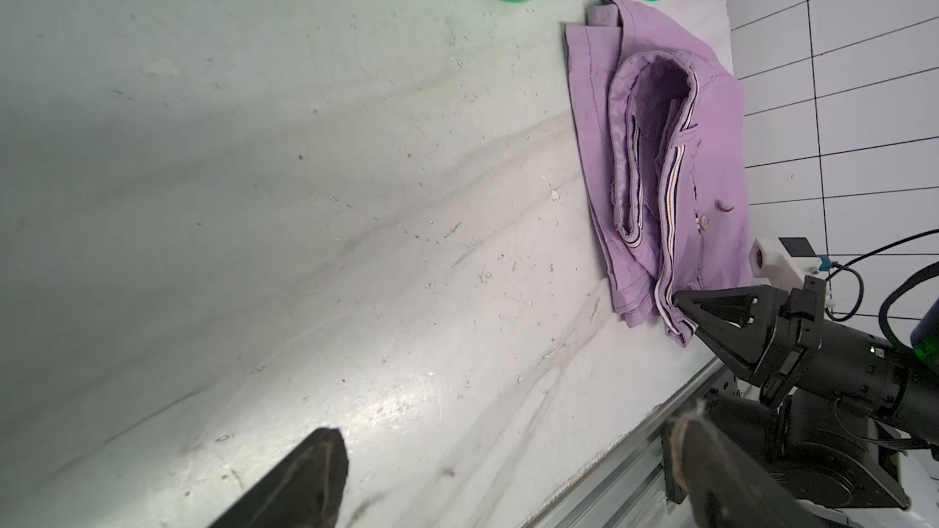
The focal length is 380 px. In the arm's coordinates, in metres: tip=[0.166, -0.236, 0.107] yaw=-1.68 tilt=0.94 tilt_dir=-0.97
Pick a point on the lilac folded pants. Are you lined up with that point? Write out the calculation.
Lilac folded pants: pixel (647, 132)
Where the gripper would land if lowered straight down: (492, 435)
Gap right in the picture ≈ 0.256 m
Gap up in the picture ≈ 0.143 m
Picture right, in the arm's axes = (cos(yaw), sin(yaw)) = (cos(-1.68), sin(-1.68)) = (-0.109, -0.994)
Picture up, in the arm's axes = (-sin(yaw), cos(yaw)) = (0.994, -0.109)
Move = gap right × picture right + gap up × picture up = 0.256 × (-0.109, -0.994) + 0.143 × (0.994, -0.109) = (0.114, -0.270) m
Target = tip + move = (0.166, -0.236) + (0.114, -0.270) = (0.280, -0.506) m
Distance to move = √(0.114² + (-0.270)²) = 0.293 m
Lined up (within 0.02 m)? 0.293 ≥ 0.02, so no
